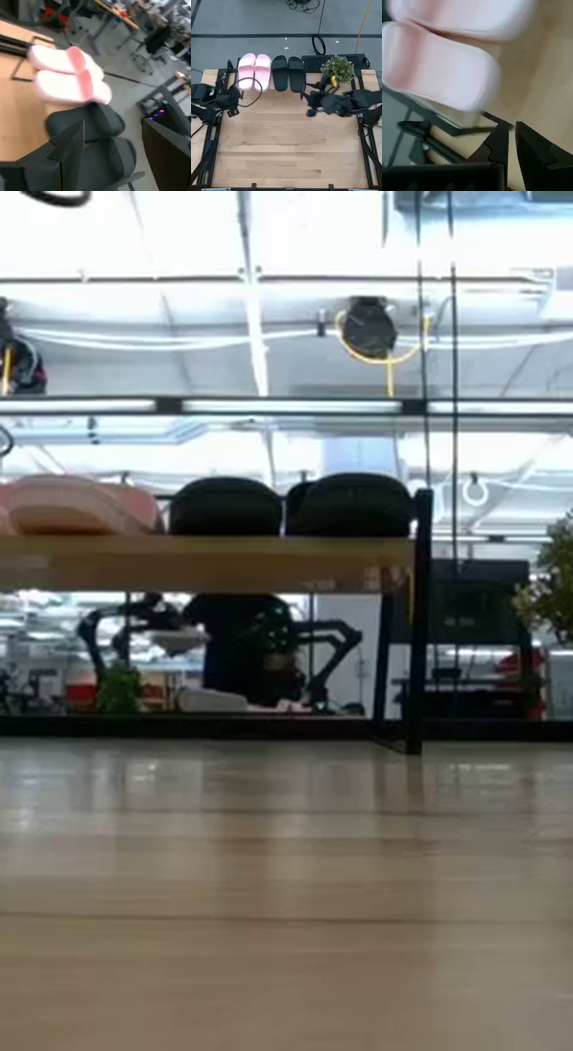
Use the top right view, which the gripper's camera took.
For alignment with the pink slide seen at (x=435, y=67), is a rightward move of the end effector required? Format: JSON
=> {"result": false}
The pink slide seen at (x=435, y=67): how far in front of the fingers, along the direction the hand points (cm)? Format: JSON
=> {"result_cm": 13.1}
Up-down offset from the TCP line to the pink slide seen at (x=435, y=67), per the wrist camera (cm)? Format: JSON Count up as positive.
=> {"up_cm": 1.5}
